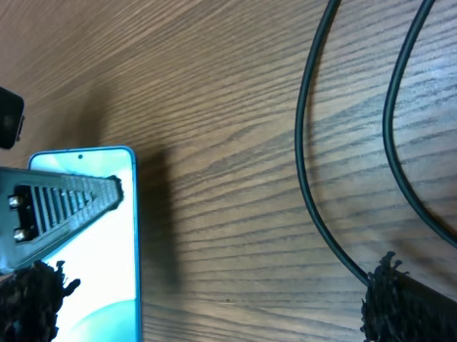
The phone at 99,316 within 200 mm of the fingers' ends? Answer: Yep.
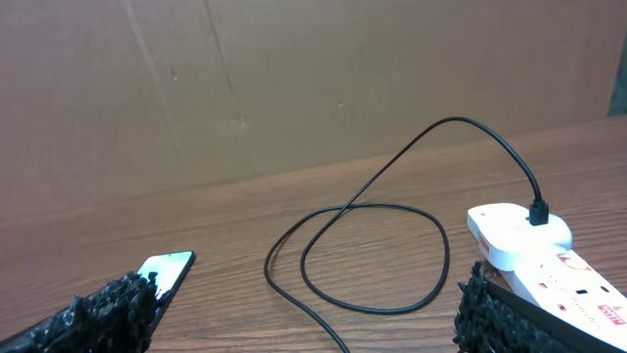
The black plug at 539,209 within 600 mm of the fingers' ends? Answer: Yep.
